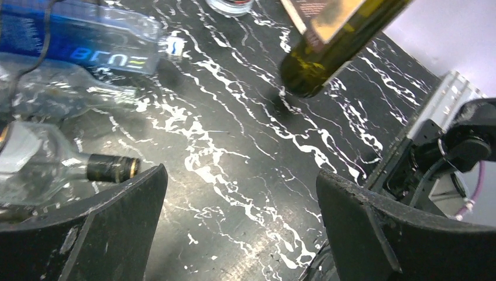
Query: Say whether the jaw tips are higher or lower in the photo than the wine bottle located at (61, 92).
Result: The jaw tips are lower in the photo.
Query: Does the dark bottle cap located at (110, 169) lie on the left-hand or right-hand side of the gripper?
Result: Left.
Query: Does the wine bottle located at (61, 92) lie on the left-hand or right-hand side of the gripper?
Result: Left.
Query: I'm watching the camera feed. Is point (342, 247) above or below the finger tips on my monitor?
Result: Point (342, 247) appears below the finger tips in the image.
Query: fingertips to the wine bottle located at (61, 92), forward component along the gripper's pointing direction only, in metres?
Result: 0.143 metres or so.
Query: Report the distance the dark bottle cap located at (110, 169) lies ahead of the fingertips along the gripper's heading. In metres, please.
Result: The dark bottle cap located at (110, 169): 0.060 metres.
